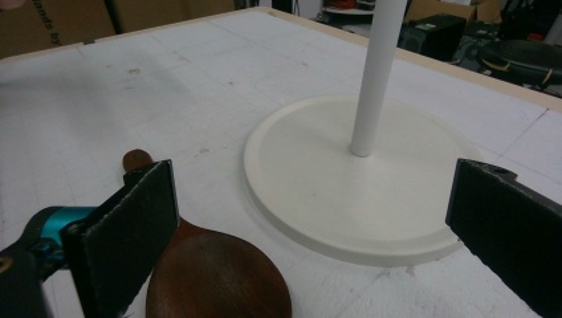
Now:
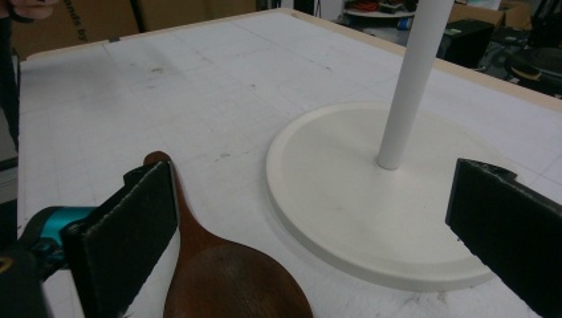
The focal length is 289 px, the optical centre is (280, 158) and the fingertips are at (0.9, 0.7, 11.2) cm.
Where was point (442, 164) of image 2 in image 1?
[411, 150]
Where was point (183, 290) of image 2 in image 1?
[165, 278]
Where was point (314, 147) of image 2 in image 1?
[291, 139]
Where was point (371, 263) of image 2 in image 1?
[344, 242]
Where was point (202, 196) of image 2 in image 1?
[182, 190]
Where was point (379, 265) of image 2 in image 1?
[352, 244]
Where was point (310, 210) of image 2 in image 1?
[287, 197]
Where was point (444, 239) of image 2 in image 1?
[412, 216]
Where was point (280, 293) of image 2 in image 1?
[259, 276]
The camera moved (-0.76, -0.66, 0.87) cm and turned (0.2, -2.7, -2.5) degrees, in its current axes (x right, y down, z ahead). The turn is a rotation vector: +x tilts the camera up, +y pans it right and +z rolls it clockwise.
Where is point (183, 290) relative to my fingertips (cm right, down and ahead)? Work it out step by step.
In image 1: (165, 278)
Lens distortion: small
Corrected for the turn = (165, 278) rotated by (-0.2, 2.7, 2.5) degrees = (175, 272)
Shift in y = 272 - 290 = -18 px
Pixels from centre = 272 - 158 = 114 px
Depth = (focal length × move down - pixels from centre × move ahead) / shift = (289 × (-0.66) - 114 × 0.87) / (-18) = (-190.74 - 99.18) / (-18) = -289.92 / (-18) = 16.1 cm
Right of the camera = (x - centre x) × depth / focal length = (183 - 280) × 16.1 / 289 = -5.4 cm
Down from the camera = (y - centre y) × depth / focal length = (290 - 158) × 16.1 / 289 = 7.4 cm
From the fingertips = (right, down, depth) - fingertips = (-5.4, 7.4, 16.1) - (0.9, 0.7, 11.2) = (-6.3, 6.7, 4.9) cm
Between the fingers? no
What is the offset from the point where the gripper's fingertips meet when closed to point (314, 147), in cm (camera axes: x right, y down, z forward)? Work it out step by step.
In image 1: (291, 139)
Lens distortion: small
Corrected for the turn = (291, 139) rotated by (-0.2, 2.7, 2.5) degrees = (305, 141)
Shift in x = 305 - 314 = -9 px, too small to triangulate
Depth by eye ≈ 26.0 cm
Right of the camera = (x - centre x) × depth / focal length = (314 - 280) × 26.0 / 289 = 3.1 cm
Down from the camera = (y - centre y) × depth / focal length = (147 - 158) × 26.0 / 289 = -1.0 cm
From the fingertips = (right, down, depth) - fingertips = (3.1, -1.0, 26.0) - (0.9, 0.7, 11.2) = (2.2, -1.7, 14.8) cm
Between the fingers? no
